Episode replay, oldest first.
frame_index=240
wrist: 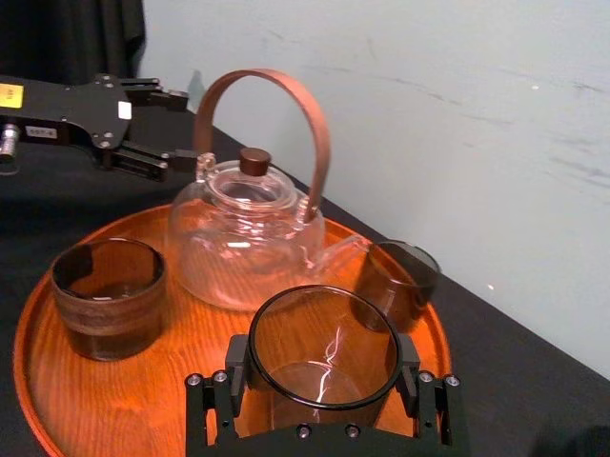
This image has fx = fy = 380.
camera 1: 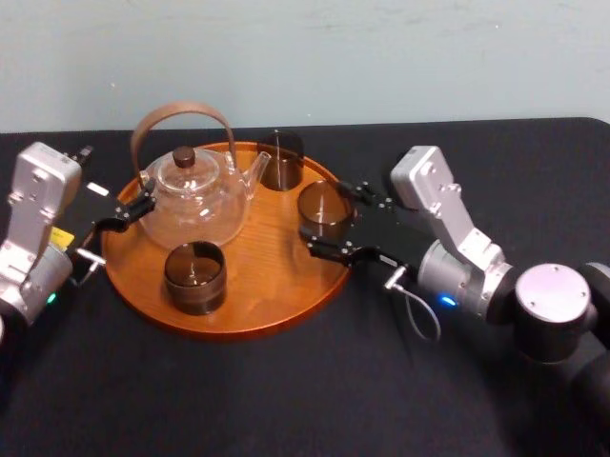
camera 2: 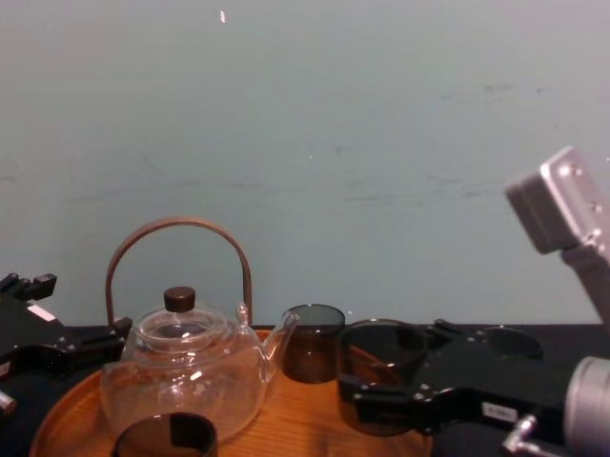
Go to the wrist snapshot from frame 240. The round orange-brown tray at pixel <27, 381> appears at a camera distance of 0.230 m.
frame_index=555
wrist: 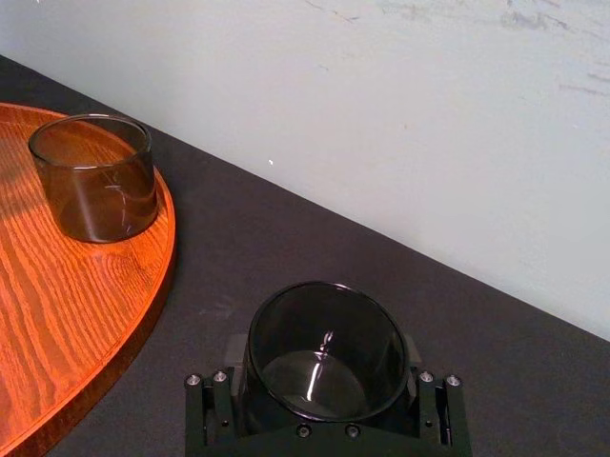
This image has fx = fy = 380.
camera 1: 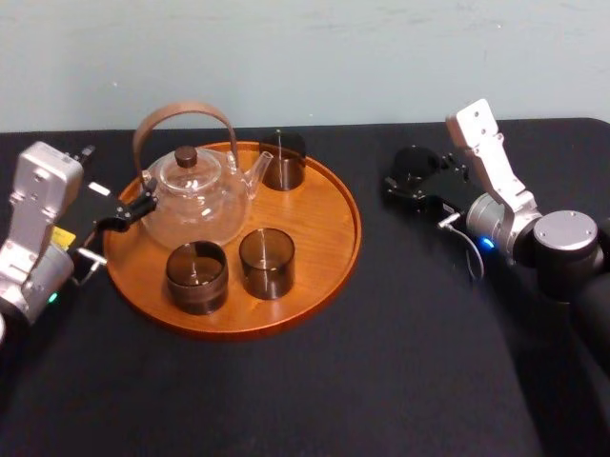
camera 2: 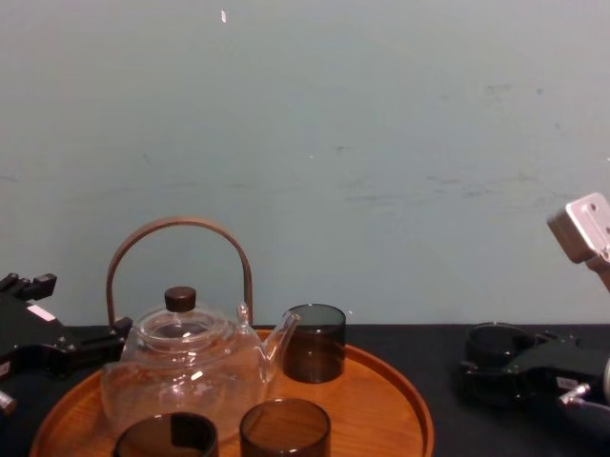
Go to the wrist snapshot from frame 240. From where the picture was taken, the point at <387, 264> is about 0.353 m away.
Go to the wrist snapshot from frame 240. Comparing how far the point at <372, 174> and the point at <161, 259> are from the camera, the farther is the point at <372, 174>.
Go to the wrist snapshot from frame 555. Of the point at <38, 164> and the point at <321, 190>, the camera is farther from the point at <321, 190>.
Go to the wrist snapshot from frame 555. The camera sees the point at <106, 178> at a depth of 0.221 m.
